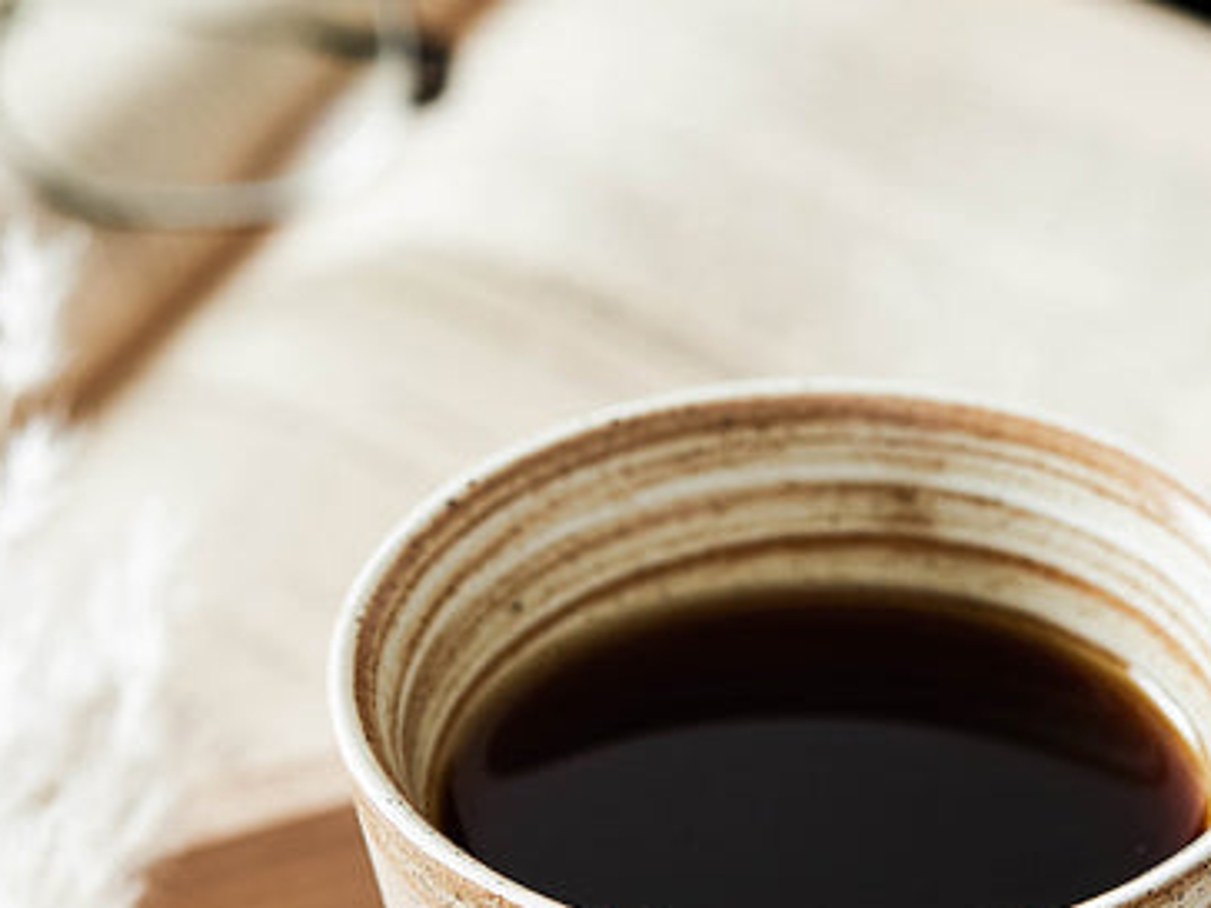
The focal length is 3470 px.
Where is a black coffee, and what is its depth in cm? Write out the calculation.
Location: (823, 773)
Opposite edges: (450, 779), (1196, 766)
Size in pixels = sqrt((1196 - 450)**2 + (779 - 766)**2) = 746 px
True size ~ 7.9 cm
Distance from the camera = focal length * true size / size in pixels = 3470 * 7.9 / 746 = 36.7 cm
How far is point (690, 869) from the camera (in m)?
0.35
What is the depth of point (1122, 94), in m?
0.51
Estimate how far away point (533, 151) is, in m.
0.51
